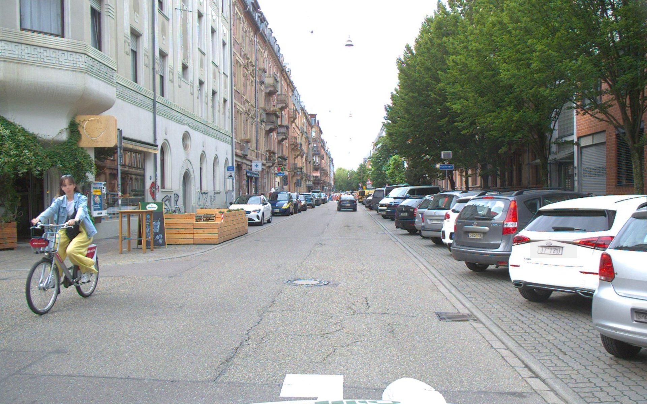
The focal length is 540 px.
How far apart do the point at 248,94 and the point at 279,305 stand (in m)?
38.5

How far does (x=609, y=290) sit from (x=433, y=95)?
28.4m

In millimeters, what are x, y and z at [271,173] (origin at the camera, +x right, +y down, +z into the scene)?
(-6001, -2516, 56953)

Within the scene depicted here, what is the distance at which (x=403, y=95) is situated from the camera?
32833 mm

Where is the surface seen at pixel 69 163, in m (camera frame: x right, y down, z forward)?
(-7.32, -0.96, 15.38)

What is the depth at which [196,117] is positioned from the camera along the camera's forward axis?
28726mm

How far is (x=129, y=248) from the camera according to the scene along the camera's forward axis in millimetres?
14545

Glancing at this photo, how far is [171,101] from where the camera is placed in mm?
24723

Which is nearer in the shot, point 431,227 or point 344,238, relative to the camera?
point 431,227

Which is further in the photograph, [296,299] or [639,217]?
[296,299]

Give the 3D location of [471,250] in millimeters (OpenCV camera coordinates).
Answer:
(2617, 916, 9971)

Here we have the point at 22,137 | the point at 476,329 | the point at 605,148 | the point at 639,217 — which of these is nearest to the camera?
the point at 639,217

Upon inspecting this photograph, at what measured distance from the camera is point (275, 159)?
5463 centimetres

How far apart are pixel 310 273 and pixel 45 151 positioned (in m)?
8.90

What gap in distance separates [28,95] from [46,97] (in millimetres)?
439

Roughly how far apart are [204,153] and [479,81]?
1572cm

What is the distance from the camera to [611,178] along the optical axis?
24.9 m

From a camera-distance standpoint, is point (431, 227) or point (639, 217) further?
point (431, 227)

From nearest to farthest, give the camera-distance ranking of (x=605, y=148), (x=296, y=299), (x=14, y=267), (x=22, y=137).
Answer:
(x=296, y=299) → (x=14, y=267) → (x=22, y=137) → (x=605, y=148)

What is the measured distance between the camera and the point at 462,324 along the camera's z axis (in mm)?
6719

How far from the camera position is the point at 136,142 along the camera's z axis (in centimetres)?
2059

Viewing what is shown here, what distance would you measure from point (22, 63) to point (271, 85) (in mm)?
39764

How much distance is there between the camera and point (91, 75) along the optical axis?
50.6 ft
